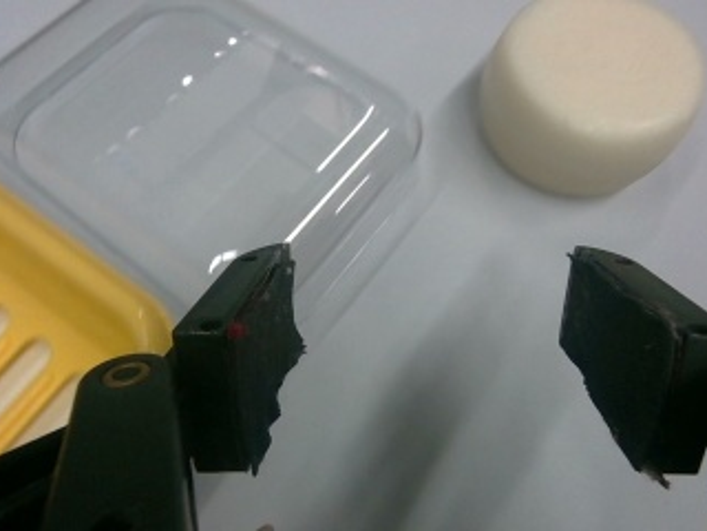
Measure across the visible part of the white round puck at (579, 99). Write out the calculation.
Actual size ≈ 6.4 cm
Edge pixels: (480, 99), (701, 99)
Apparent size = 701 - 480 = 221 px
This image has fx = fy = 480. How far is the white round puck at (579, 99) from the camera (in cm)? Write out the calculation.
Depth = focal length * actual size / apparent size = 480 * 6.4 / 221 = 13.9 cm
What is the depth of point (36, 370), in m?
0.134
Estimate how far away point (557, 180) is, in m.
0.153
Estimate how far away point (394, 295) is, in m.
0.154
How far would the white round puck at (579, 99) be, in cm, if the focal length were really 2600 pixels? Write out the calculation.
Depth = focal length * actual size / apparent size = 2600 * 6.4 / 221 = 75.3 cm
